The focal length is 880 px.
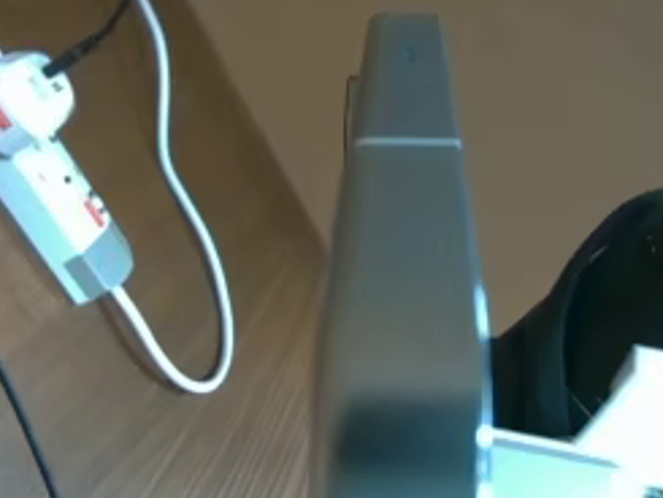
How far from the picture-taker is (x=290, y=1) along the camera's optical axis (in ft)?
2.910

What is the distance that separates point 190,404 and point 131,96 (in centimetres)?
26.3

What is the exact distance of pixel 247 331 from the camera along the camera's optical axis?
0.734 metres

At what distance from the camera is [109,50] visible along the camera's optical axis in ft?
2.383

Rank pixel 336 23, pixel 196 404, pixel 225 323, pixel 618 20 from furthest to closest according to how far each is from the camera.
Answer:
pixel 336 23 → pixel 618 20 → pixel 225 323 → pixel 196 404

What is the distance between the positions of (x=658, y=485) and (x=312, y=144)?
0.808m

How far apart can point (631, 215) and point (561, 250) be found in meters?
0.696

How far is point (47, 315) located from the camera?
52.7 cm

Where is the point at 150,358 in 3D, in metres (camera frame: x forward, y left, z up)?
(0.598, 0.120, -0.074)

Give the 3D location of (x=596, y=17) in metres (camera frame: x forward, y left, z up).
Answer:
(0.822, -0.253, 0.220)

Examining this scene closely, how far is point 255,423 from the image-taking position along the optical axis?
27.05 inches

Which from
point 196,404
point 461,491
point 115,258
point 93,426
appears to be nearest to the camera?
point 461,491

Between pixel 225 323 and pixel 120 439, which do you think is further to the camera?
pixel 225 323

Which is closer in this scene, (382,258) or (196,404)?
(382,258)

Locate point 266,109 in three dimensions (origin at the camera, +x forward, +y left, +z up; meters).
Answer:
(0.933, 0.066, 0.145)

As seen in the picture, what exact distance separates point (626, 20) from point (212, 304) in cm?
46.9

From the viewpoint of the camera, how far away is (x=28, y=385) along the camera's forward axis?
1.609 ft

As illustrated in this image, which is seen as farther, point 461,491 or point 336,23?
point 336,23

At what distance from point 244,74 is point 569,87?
0.331 meters

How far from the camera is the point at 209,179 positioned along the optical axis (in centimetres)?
78.7

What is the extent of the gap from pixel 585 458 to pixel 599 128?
76.5 cm

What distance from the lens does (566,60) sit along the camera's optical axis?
84.4 centimetres

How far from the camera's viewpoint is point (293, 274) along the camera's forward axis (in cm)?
86.6
